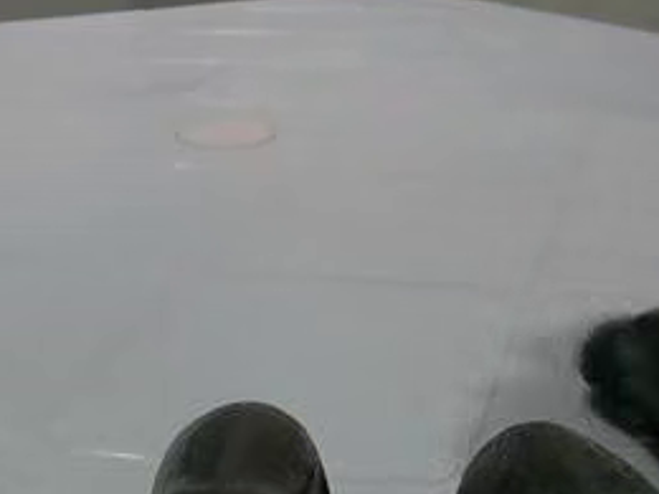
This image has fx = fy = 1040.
**Farther one, point x=652, y=464 or point x=399, y=279? Tell me briefly.**
My answer is point x=399, y=279.

**Farther one, point x=383, y=221 or point x=574, y=145? Tell me briefly.**
My answer is point x=574, y=145.

**Farther one, point x=160, y=388 or point x=69, y=310? Tell me briefly.**
My answer is point x=69, y=310.

**Could you check if point x=224, y=325 is closer to the camera than 20 centimeters?**
no

**Say how far point x=160, y=388 is from point x=399, y=279. Tell me briefly.**
~10.0 centimeters

**Could you tell me how far apart point x=69, y=310 and point x=224, y=325 really are? Tell me briefly.**
Approximately 5.1 centimeters.

**What distance separates point x=574, y=145 from point x=383, y=221? Tell me briefly.**
Just about 13.0 centimeters.

